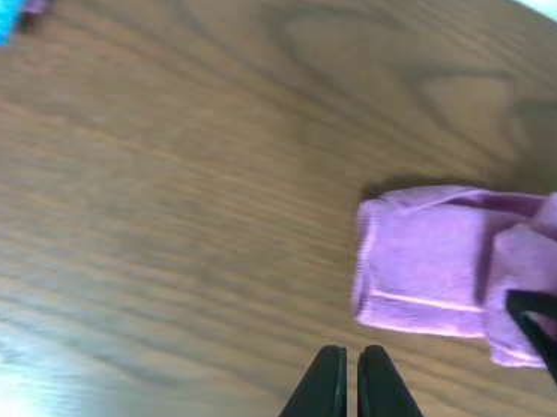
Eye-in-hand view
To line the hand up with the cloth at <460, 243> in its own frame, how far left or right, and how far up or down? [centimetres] Shift 8.1cm to the right and 11.4cm down.
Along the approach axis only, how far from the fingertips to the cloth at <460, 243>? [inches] 9.2in ahead.
